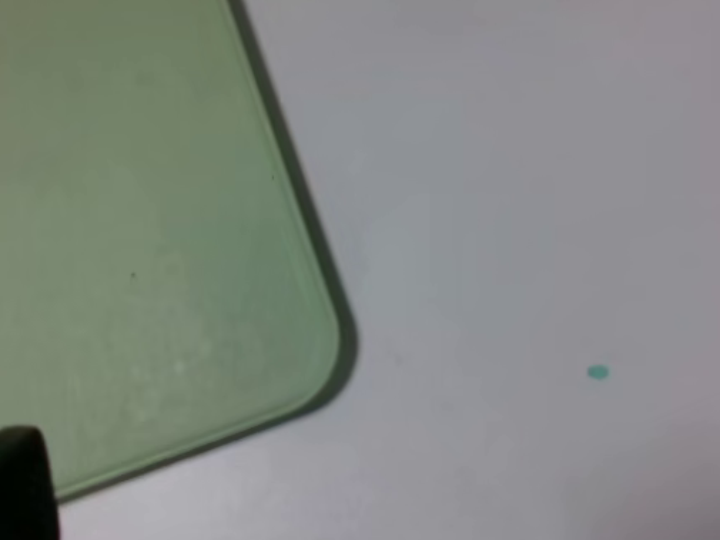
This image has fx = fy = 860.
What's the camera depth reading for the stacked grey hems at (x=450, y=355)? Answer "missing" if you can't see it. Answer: missing
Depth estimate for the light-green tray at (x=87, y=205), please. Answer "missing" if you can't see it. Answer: 41.2 centimetres
